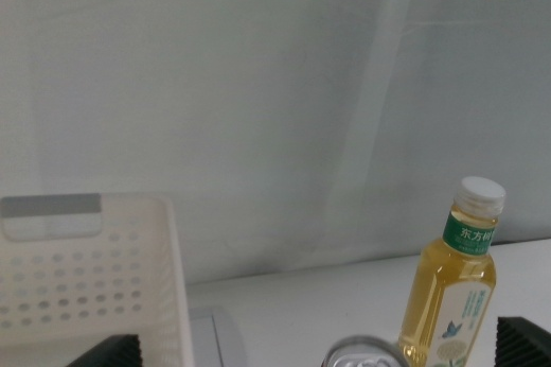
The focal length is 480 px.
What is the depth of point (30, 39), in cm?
35.6
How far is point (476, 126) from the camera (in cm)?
58.5
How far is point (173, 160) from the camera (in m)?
0.450
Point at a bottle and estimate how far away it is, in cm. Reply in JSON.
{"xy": [456, 277], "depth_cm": 36.4}
